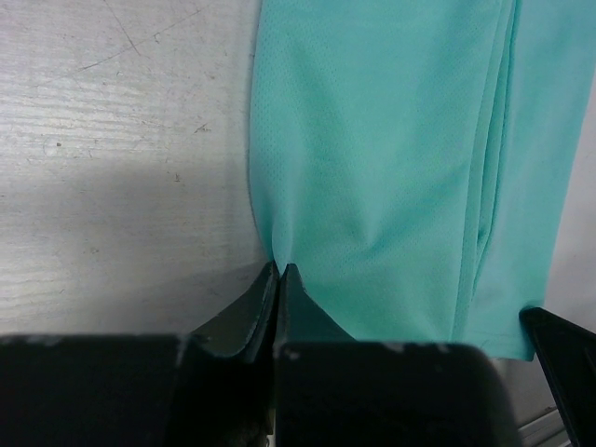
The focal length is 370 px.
The depth of the spot at pixel (535, 132) is 204 millimetres.
The camera sees the spot at pixel (450, 185) at a depth of 179 millimetres.
The spot at pixel (151, 198) and the spot at pixel (431, 234) sit about 128 millimetres from each other.
The spot at pixel (291, 222) is at a depth of 147 millimetres.
The estimated distance from the spot at pixel (121, 132) to the spot at pixel (291, 222) is 68 millimetres.
The camera is separated from the spot at pixel (151, 198) by 126 millimetres.
